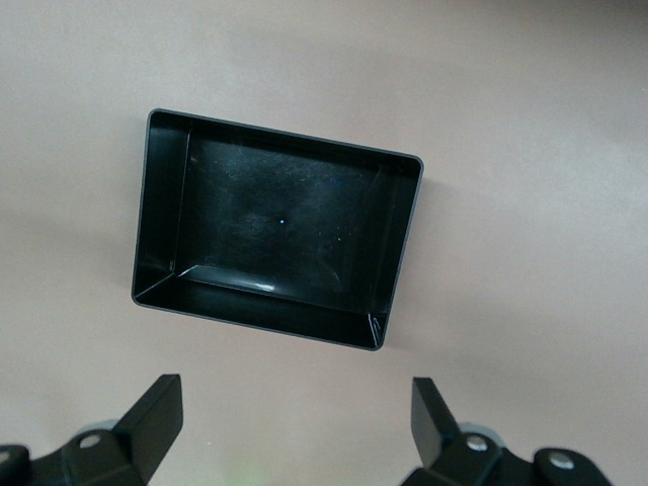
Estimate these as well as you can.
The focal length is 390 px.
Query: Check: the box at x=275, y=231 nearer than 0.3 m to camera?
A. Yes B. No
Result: B
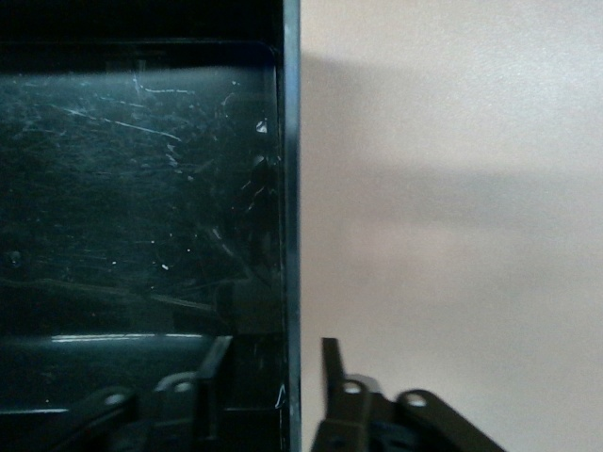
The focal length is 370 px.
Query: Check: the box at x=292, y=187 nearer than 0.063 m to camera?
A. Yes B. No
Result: B
